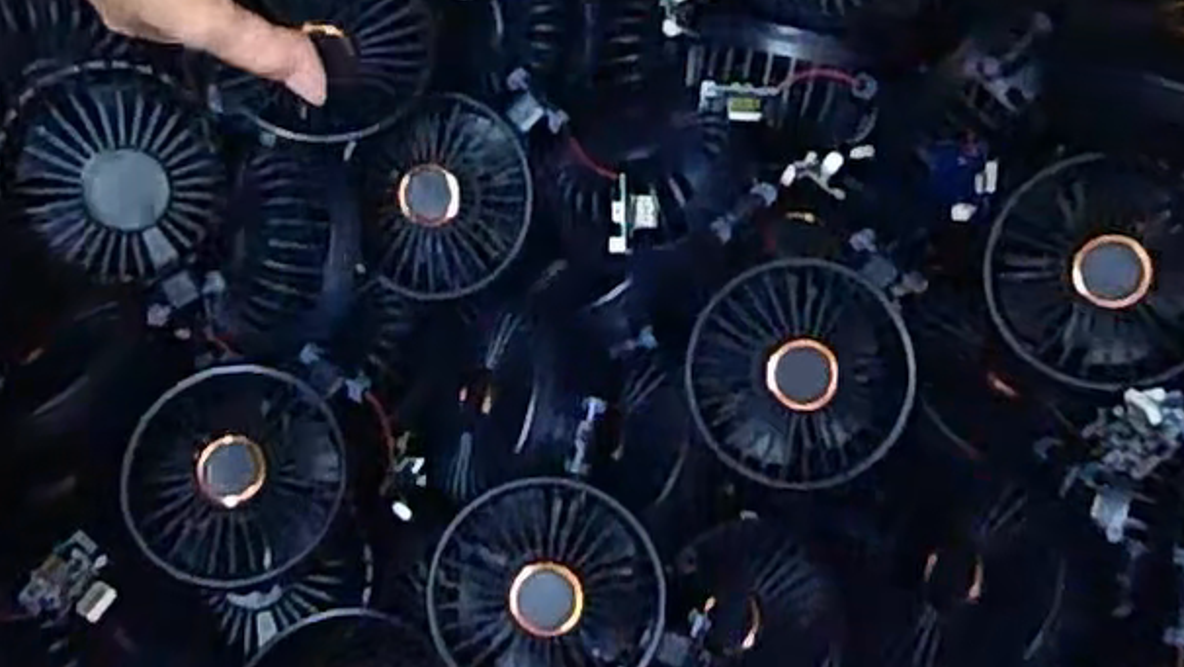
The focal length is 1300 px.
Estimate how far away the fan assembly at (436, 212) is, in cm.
54.0
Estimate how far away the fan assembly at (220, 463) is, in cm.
50.7
